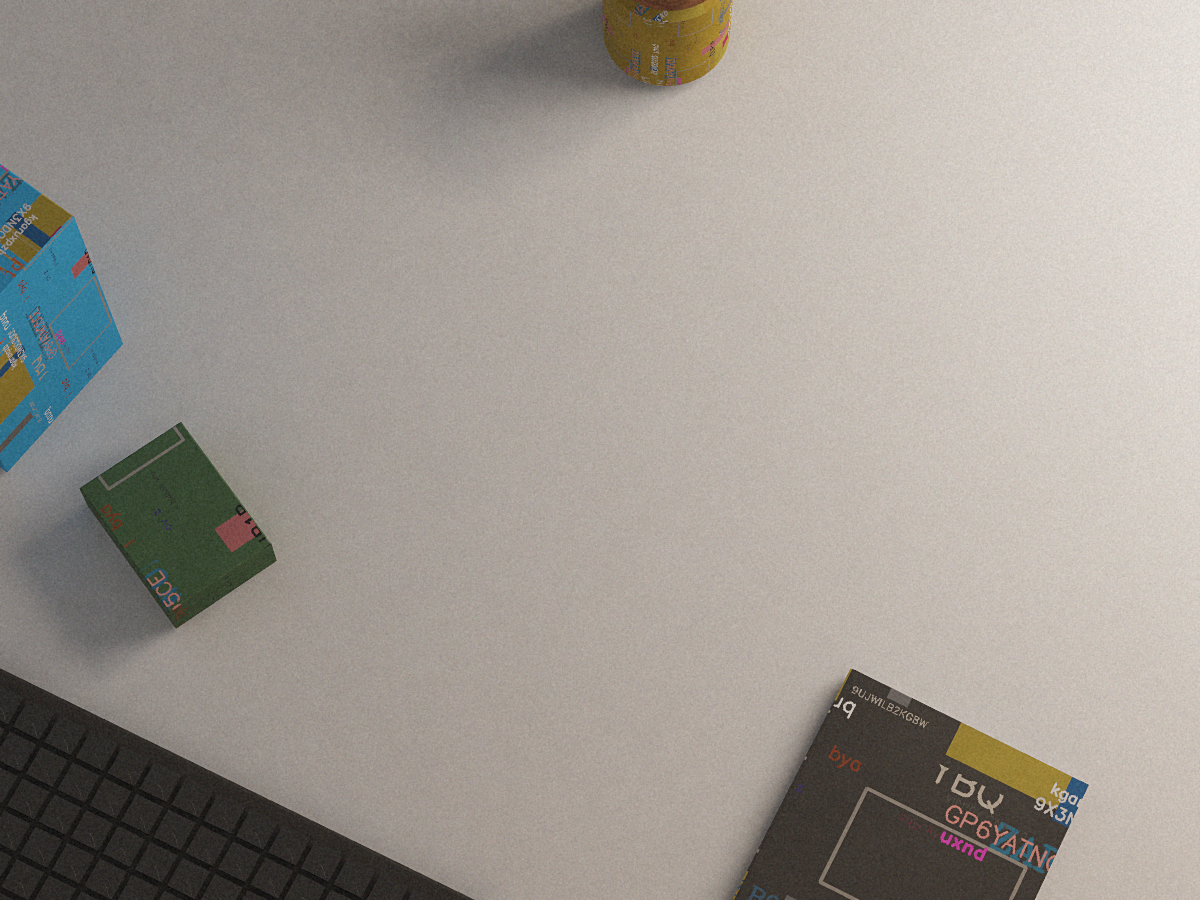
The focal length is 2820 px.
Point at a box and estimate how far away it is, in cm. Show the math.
Pixel: (178, 524)
Edge pixels: (129, 455), (228, 592)
Apparent size = √((228 - 129)² + (592 - 455)²) = 169 px
Physical size ≈ 9.2 cm
Distance = focal length · physical size / apparent size = 2820 · 9.2 / 169 = 153.5 cm
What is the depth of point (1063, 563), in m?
1.524
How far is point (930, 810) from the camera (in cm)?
146.0
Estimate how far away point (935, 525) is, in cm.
153.3
